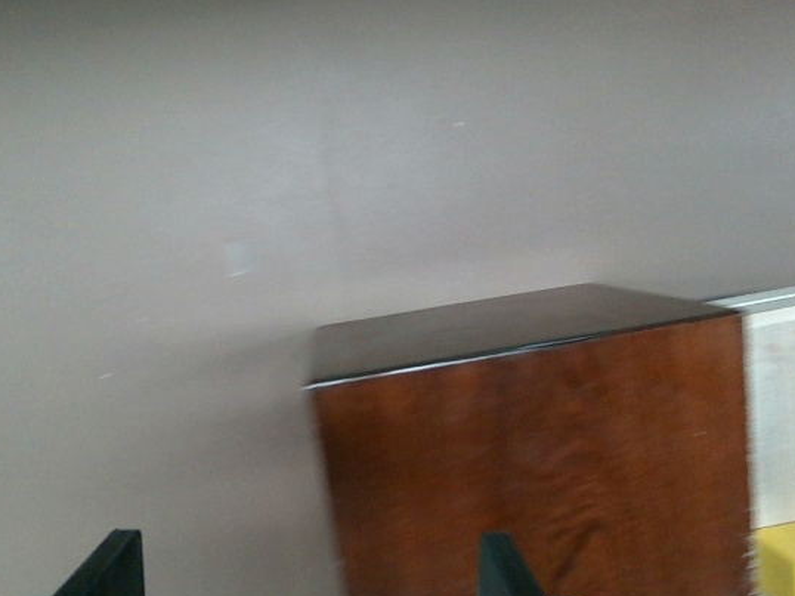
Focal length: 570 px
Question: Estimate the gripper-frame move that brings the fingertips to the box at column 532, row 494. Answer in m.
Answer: right 0.120 m / down 0.044 m / forward 0.166 m

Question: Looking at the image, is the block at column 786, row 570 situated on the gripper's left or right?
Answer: right

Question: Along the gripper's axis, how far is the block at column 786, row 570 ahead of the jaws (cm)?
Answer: about 23.8 cm

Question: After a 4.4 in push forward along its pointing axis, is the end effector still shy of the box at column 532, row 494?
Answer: yes

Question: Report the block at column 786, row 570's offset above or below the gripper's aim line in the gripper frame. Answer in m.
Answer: down 0.127 m

